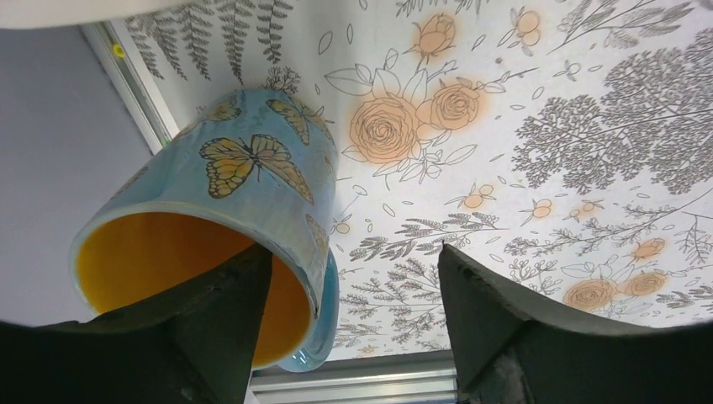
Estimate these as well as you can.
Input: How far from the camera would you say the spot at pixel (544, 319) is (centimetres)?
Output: about 7.3 cm
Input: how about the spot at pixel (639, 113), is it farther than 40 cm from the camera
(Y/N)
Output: N
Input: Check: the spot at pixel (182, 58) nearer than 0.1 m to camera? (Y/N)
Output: N
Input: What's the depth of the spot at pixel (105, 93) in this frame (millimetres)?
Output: about 202 mm
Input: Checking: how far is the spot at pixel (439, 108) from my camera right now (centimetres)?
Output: about 20.2 cm
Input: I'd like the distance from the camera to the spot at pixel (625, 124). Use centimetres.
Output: about 20.5 cm
